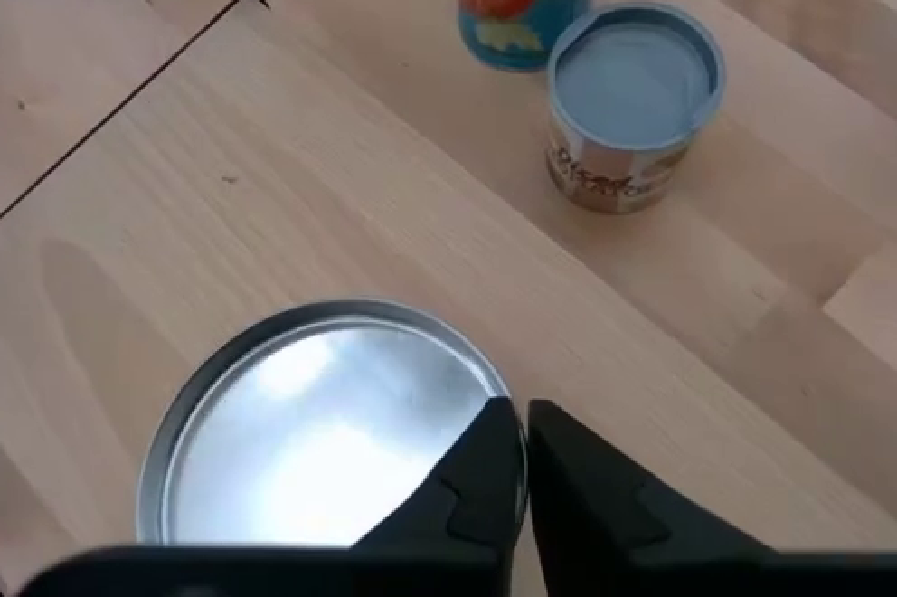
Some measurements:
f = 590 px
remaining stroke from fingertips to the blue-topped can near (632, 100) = 13.4 cm
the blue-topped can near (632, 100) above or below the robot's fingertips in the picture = above
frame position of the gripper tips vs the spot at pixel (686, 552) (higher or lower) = higher
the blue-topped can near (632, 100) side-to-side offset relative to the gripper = 5.0 cm right
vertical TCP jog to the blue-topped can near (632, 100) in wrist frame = 5.6 cm up
